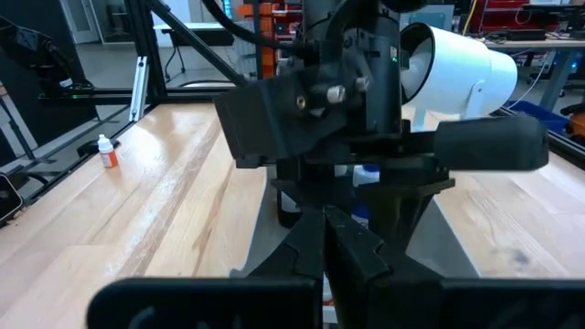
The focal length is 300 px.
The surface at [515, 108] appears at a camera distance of 2.4 m.
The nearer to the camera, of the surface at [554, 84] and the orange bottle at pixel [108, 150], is the orange bottle at pixel [108, 150].
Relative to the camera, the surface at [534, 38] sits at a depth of 2.1 m.
